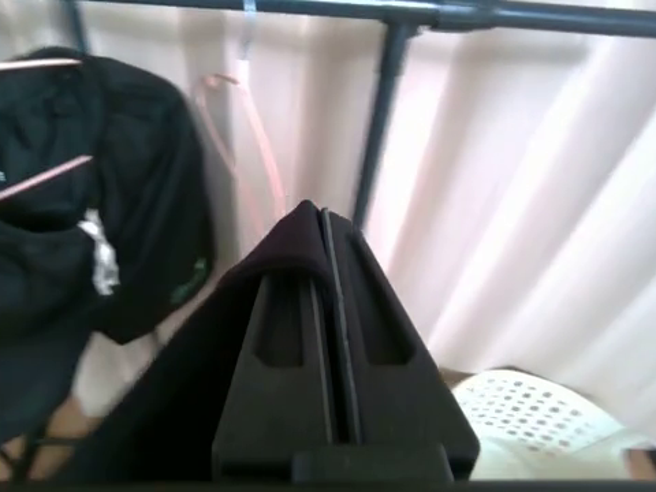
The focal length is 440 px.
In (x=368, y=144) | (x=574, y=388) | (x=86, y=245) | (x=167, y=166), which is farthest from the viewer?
(x=574, y=388)

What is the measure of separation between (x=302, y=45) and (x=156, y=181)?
0.897 feet

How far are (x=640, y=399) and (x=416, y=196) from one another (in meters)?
0.887

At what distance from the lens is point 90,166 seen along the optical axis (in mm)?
531

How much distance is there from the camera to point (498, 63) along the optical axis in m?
0.627

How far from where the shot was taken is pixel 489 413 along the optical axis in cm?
130.4

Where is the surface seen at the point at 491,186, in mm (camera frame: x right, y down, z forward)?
(255, -93, 728)

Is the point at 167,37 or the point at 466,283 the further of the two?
the point at 466,283

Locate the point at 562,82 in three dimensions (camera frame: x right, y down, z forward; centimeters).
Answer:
(30.5, -21.4, 61.2)

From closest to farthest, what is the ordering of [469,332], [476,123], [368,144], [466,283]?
[368,144] < [476,123] < [466,283] < [469,332]

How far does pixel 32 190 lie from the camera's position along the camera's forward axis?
0.493 meters

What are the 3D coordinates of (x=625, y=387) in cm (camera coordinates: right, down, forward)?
(73.2, 35.1, 117.3)

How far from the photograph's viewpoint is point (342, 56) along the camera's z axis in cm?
60.8

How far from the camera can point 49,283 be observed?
531 mm

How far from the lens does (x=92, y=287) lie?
1.964ft

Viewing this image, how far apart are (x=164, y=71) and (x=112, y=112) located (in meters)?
0.120

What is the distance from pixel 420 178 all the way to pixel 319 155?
188 mm

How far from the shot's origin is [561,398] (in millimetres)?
1182

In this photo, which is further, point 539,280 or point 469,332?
point 469,332

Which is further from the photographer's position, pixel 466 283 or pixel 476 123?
pixel 466 283

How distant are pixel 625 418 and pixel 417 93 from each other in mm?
1140

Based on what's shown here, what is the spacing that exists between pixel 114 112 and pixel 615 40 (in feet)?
2.078

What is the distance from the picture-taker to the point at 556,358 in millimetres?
1112
